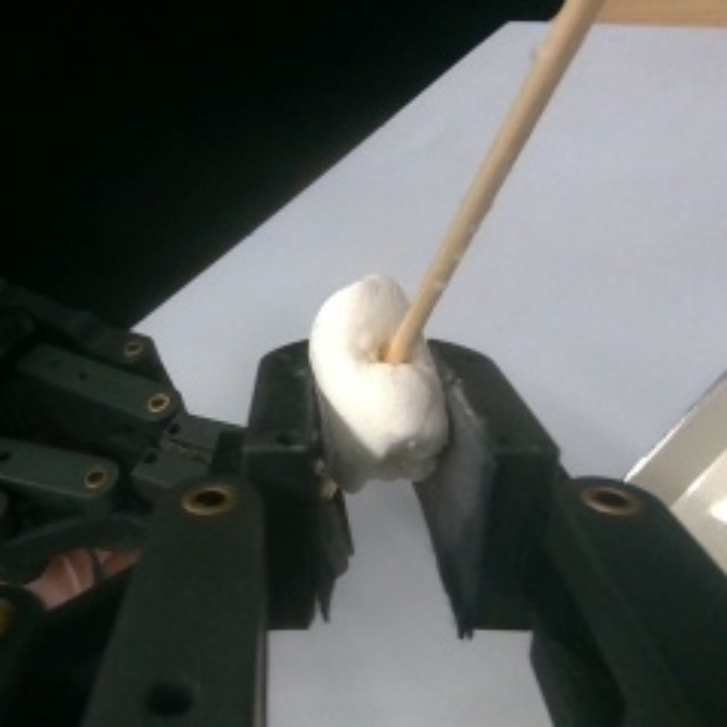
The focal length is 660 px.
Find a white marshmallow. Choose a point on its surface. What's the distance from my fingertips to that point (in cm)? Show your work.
Where the fingertips would meet: pixel (357, 401), depth ≈ 11.2 cm
White marshmallow: pixel (383, 413), depth ≈ 8.7 cm
Forward = object depth - fingertip depth = 8.7 - 11.2 = -2.5 cm
Right of the fingertips ≈ 0.2 cm
Down from the fingertips ≈ 0.0 cm
Straight-line distance = √(forward² + right² + down²) = √((-2.5)² + 0.2² + 0.0²) = 2.5 cm
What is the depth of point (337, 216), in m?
0.425
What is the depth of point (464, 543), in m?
0.083
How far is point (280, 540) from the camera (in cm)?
7.9
